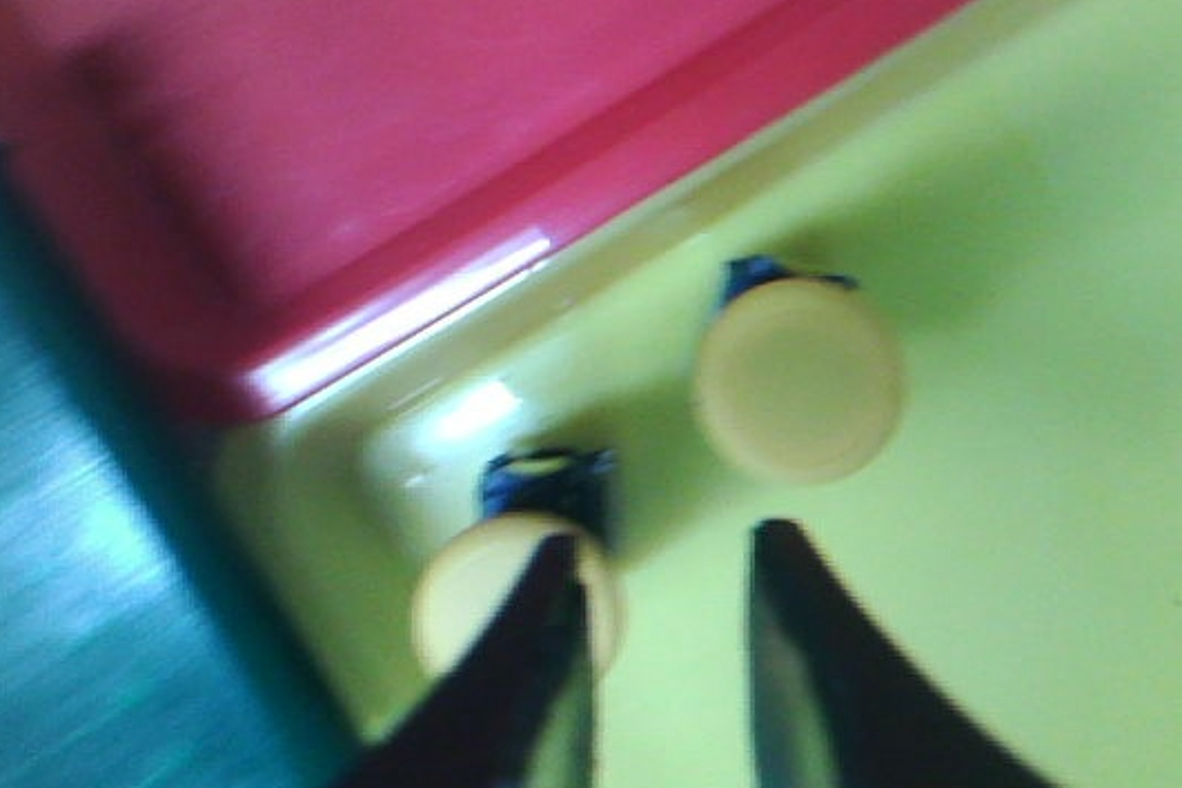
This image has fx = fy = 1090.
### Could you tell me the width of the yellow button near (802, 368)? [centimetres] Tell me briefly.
Width-wise, the yellow button near (802, 368) comes in at 3.7 cm.

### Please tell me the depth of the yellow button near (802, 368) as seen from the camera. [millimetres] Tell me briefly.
The camera is separated from the yellow button near (802, 368) by 198 mm.

